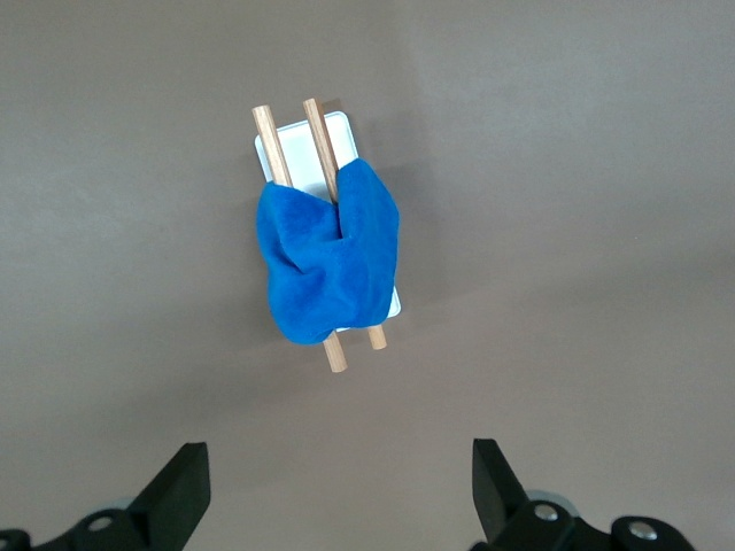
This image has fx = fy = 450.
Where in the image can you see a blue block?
not visible
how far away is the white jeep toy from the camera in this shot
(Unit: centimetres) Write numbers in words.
can't see any white jeep toy
Let me know the depth of the blue towel. (Unit: centimetres) Write numbers in words.
thirty-four centimetres
how far apart the point at (470, 250) and the point at (272, 344)
(Unit: centimetres) Write numbers in words.
twenty-six centimetres
